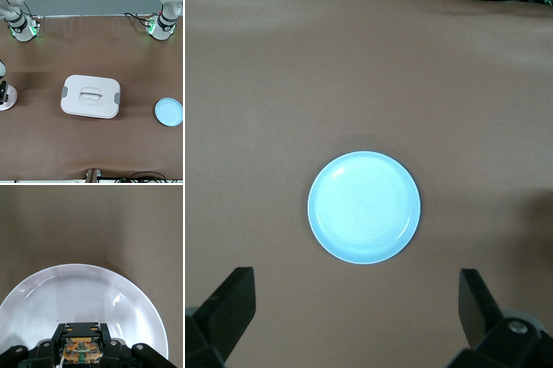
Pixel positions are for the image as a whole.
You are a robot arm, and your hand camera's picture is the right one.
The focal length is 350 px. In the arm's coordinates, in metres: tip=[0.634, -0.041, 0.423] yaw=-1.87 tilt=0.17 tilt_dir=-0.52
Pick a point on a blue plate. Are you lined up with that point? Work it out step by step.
Blue plate: at (364, 208)
Spot straight below the gripper: (363, 213)
Error right in the picture ~ 0.001 m
Error up in the picture ~ 0.009 m
Picture right, in the arm's axes = (cos(yaw), sin(yaw)) = (cos(-1.87), sin(-1.87)) = (-0.295, -0.956)
Picture up, in the arm's axes = (-sin(yaw), cos(yaw)) = (0.956, -0.295)
Move = error right * picture right + error up * picture up = 0.001 * (-0.295, -0.956) + 0.009 * (0.956, -0.295) = (0.008, -0.004) m
New position = tip + move = (0.634, -0.041) + (0.008, -0.004) = (0.642, -0.045) m
Length of the move = sqrt(0.008**2 + (-0.004)**2) = 0.009 m
Lined up (within 0.02 m)? 0.009 < 0.02, so yes
